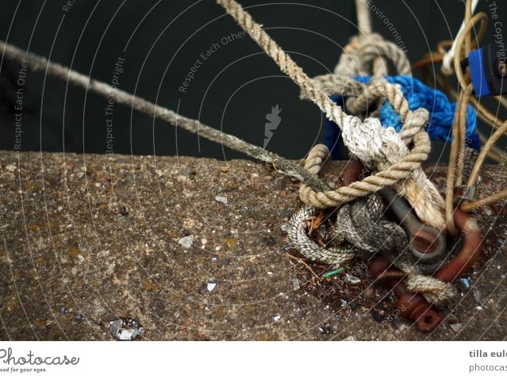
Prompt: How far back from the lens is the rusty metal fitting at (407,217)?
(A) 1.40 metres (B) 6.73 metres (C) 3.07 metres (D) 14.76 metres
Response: A

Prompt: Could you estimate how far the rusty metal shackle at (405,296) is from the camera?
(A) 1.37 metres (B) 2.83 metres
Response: A

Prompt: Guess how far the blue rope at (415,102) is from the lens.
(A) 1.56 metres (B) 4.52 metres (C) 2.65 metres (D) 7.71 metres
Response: A

